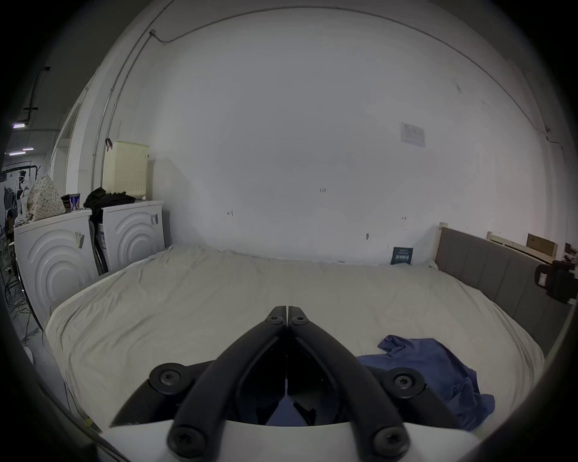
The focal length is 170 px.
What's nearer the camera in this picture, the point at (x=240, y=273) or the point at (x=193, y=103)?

The point at (x=240, y=273).

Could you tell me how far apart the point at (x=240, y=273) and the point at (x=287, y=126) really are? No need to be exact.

~0.97 metres.

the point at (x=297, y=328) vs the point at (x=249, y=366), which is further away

The point at (x=297, y=328).

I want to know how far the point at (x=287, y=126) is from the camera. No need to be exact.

~1.02 metres.

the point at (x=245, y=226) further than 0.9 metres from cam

Yes.

